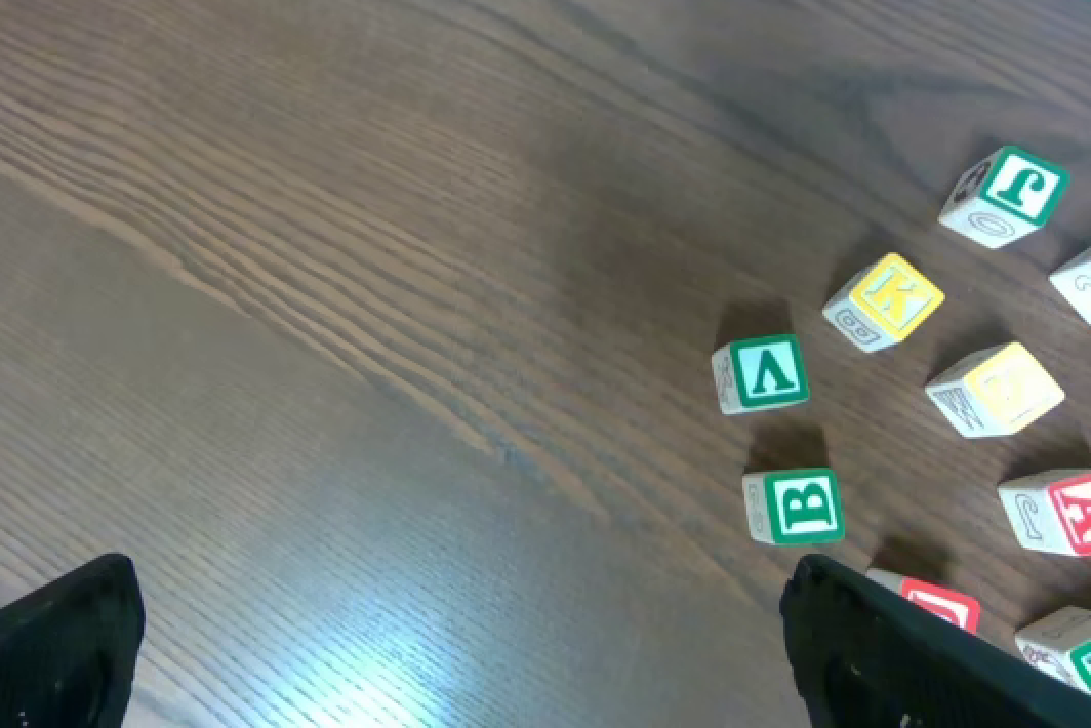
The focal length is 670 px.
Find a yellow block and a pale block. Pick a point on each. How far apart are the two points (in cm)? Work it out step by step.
Yellow block: pixel (895, 296), depth ≈ 29.2 cm
Pale block: pixel (995, 392), depth ≈ 28.1 cm
Difference in the image plane ≈ 5.5 cm
Depth difference = 29.2 − 28.1 = 1.1 cm
Total distance = √(difference in the image plane² + depth difference²) = √(5.5² + 1.1²) = 5.6 cm
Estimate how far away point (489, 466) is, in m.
0.329
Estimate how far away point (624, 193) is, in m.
0.345
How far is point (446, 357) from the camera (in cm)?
34.0
